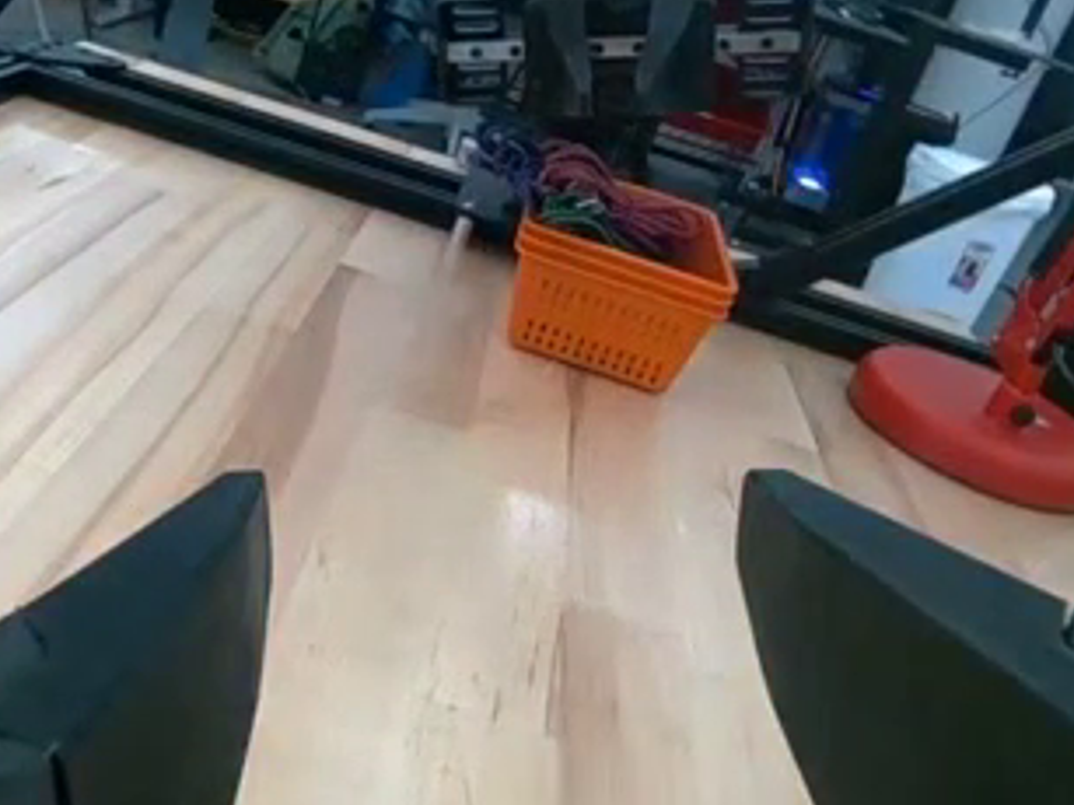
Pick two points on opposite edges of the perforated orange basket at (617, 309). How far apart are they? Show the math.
Physical size ~ 11.3 cm
Opposite edges: (510, 309), (734, 295)
Size in pixels = sqrt((734 - 510)**2 + (309 - 295)**2) = 224 px
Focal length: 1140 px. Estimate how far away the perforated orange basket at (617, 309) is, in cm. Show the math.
Depth = focal length * physical size / size in pixels = 1140 * 11.3 / 224 = 57.5 cm
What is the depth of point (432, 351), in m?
0.573
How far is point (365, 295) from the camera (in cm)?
61.0
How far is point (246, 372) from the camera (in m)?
0.499
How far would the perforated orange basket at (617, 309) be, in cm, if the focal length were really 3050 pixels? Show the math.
Depth = focal length * physical size / size in pixels = 3050 * 11.3 / 224 = 153.9 cm
